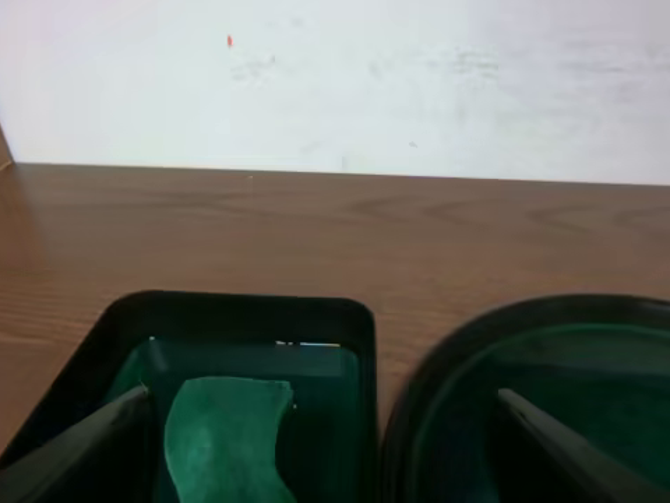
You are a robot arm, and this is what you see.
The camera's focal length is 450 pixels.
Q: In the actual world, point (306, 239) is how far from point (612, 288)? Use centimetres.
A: Best guess: 28.7 centimetres.
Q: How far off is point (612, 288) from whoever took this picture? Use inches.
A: Depth: 15.9 inches.
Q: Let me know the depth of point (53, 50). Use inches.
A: 22.3 inches or so.
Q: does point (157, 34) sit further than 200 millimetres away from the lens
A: yes
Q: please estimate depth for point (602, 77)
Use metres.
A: 0.527 metres or so.
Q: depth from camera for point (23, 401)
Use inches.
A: Approximately 11.6 inches.
